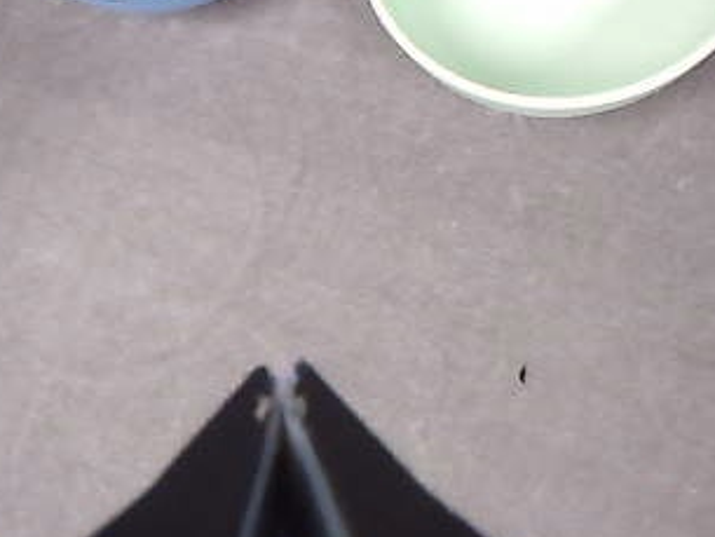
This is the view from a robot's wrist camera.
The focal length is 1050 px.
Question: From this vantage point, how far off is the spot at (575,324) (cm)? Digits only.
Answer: 38

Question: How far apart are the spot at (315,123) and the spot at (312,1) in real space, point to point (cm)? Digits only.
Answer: 5

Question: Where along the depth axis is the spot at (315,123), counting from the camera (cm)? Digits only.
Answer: 41

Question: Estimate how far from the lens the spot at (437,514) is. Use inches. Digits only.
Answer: 4

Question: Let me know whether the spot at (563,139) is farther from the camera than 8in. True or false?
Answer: true

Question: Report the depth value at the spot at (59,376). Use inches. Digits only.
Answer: 16

